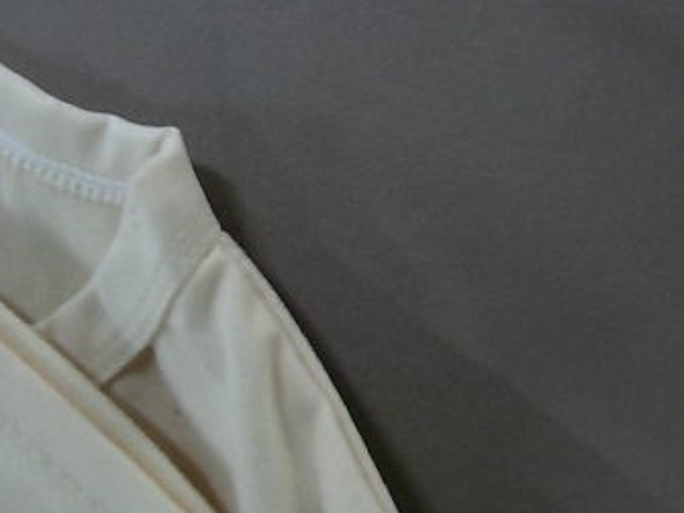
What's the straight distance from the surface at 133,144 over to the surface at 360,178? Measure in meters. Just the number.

0.045

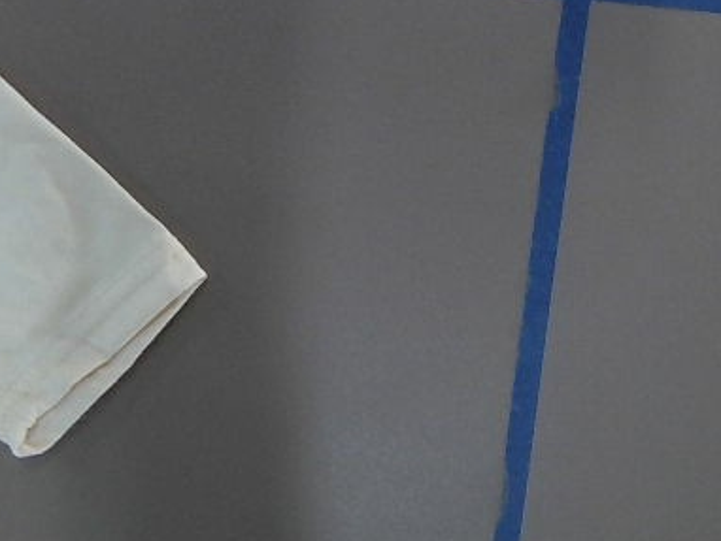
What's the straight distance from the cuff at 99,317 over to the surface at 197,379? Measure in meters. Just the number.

0.044

